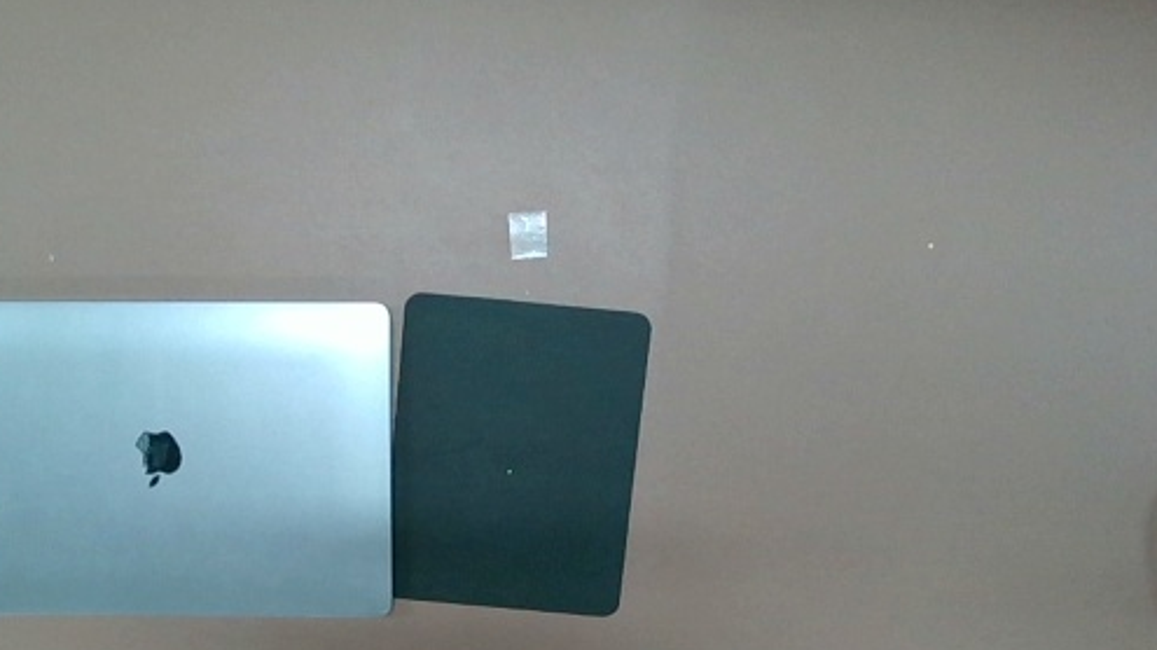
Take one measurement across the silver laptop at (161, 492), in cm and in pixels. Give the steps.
Real span: about 20.8 cm
Edges: (161, 305), (161, 613)
Apparent span = 613 - 305 = 308 px
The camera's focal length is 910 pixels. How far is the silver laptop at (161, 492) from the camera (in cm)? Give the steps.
Distance from the camera = focal length * real span / apparent span = 910 * 20.8 / 308 = 61.5 cm
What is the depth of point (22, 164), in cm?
58.8
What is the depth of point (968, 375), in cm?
60.3
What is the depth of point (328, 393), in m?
0.591
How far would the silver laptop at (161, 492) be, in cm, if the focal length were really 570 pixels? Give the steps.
Distance from the camera = focal length * real span / apparent span = 570 * 20.8 / 308 = 38.5 cm
